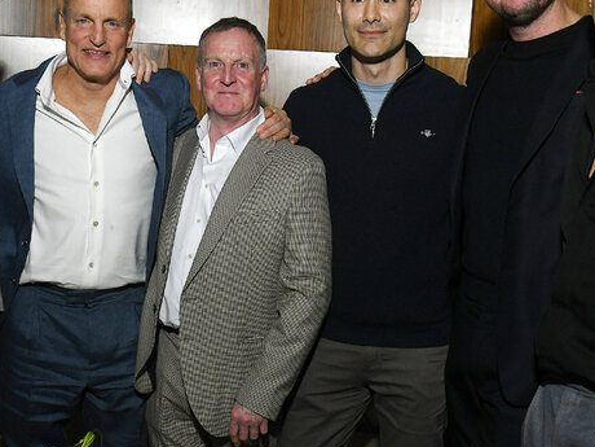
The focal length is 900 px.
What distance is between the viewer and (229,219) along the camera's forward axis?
2.33m

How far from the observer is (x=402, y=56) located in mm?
2639

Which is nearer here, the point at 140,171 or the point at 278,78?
the point at 140,171

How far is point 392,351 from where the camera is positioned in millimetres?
2513

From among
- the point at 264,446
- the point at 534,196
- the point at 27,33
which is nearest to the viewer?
the point at 534,196

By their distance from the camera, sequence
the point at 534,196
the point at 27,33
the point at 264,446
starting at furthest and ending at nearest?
the point at 27,33
the point at 264,446
the point at 534,196

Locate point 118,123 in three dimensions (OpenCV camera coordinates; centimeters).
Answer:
(-52, -29, 258)

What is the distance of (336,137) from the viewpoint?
2565 millimetres

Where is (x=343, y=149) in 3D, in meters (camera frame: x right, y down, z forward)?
(0.13, -0.21, 2.55)

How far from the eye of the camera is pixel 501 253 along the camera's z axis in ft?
7.17

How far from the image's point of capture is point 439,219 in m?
2.50

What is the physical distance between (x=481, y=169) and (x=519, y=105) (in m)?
0.18

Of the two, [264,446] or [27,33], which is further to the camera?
[27,33]

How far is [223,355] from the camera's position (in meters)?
2.37

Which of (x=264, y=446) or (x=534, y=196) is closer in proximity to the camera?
(x=534, y=196)

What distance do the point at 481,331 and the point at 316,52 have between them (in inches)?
71.4

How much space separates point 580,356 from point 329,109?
1118 millimetres

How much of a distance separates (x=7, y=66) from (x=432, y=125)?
1.95 metres

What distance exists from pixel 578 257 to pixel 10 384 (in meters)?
1.60

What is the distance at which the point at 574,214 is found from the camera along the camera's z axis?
73.3 inches

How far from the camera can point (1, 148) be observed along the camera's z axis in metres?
2.51

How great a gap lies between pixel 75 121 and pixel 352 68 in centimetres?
83

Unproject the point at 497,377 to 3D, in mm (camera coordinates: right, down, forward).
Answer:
(480, 371, 2180)
